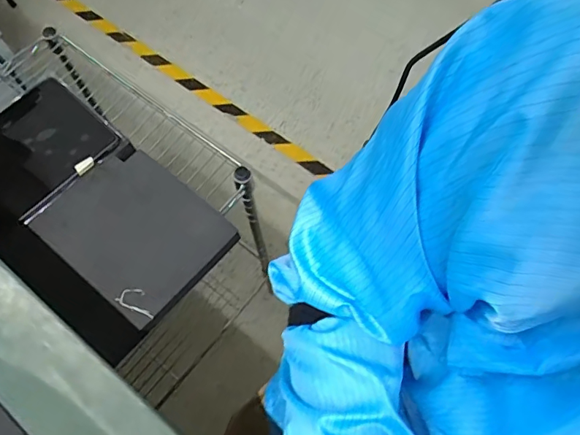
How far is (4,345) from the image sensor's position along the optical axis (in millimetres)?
389

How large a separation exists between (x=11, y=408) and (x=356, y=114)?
3.648 ft

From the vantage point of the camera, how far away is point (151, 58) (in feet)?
4.67

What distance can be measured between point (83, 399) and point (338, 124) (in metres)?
1.07

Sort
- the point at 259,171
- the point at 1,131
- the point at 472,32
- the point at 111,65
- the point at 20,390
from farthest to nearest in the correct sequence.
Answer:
the point at 111,65 → the point at 259,171 → the point at 1,131 → the point at 20,390 → the point at 472,32

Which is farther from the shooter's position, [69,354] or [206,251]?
[206,251]

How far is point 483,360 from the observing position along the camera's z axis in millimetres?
288

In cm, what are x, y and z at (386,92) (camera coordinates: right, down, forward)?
(26.0, -34.0, 128.6)

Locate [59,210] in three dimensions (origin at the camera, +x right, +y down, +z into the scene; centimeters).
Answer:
(-28.5, -0.9, 58.7)

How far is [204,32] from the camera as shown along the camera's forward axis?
144.6 centimetres

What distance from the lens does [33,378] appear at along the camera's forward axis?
1.241 feet

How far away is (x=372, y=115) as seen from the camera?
129.0 cm

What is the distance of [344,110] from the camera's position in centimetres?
131.8

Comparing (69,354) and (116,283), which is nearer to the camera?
(69,354)

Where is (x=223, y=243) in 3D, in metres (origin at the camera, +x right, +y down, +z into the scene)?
(-0.081, 0.031, 0.573)

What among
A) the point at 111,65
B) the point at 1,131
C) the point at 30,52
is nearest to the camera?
the point at 1,131

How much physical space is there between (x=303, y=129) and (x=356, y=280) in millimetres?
1023

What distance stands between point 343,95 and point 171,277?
2.967 ft

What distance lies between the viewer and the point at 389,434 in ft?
1.12

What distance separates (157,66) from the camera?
1.40 meters

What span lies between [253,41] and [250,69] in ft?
0.34

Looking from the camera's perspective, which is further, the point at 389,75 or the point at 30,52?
the point at 389,75

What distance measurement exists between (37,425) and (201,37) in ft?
4.25
